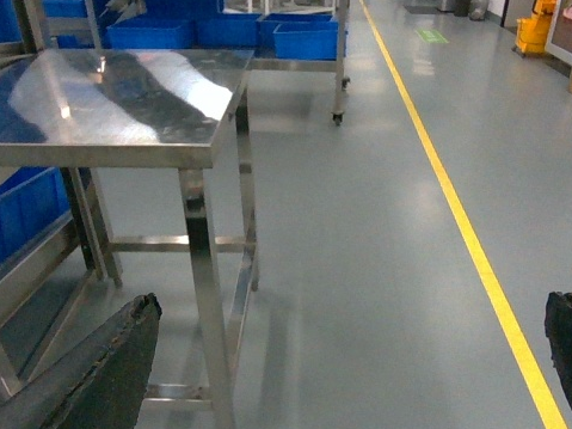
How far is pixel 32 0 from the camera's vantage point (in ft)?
3.98

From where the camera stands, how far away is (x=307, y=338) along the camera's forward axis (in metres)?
1.45

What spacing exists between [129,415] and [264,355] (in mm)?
1359

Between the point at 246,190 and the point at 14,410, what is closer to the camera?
the point at 14,410

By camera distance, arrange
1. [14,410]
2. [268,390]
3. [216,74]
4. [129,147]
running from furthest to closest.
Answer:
[268,390] > [216,74] > [129,147] > [14,410]

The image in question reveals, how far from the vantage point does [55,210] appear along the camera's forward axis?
60.88 inches

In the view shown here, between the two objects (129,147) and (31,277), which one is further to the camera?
(31,277)

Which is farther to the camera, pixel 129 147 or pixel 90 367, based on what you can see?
pixel 129 147

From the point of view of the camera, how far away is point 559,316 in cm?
9.4

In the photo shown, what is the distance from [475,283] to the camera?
165.3cm

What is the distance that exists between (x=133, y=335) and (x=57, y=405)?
0.061ft

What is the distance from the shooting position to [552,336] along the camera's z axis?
97 millimetres

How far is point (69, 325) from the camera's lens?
4.893 feet

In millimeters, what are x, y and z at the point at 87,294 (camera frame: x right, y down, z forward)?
(-655, 266, 1629)

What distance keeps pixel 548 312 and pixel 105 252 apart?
162.6cm

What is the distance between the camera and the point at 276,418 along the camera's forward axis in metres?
1.22

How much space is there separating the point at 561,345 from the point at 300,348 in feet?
4.51

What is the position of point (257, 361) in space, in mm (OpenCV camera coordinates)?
(-79, 419, 1380)

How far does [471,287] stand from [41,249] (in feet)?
4.45

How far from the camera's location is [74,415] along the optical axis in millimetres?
71

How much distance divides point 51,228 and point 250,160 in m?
0.64

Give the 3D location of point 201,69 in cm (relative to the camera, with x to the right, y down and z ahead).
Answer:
(-19.2, -33.0, 110.1)

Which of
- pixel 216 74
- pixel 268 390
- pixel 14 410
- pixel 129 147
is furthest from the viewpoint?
pixel 268 390
